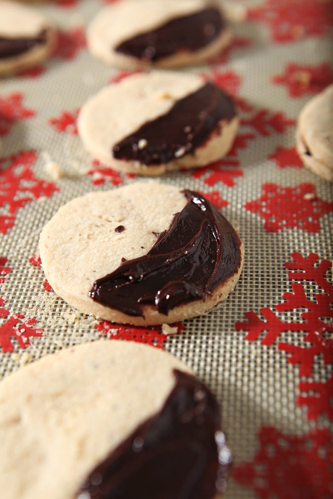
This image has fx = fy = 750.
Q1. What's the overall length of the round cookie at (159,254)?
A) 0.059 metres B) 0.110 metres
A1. A)

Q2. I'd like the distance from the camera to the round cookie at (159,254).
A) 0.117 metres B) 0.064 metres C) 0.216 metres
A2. C)

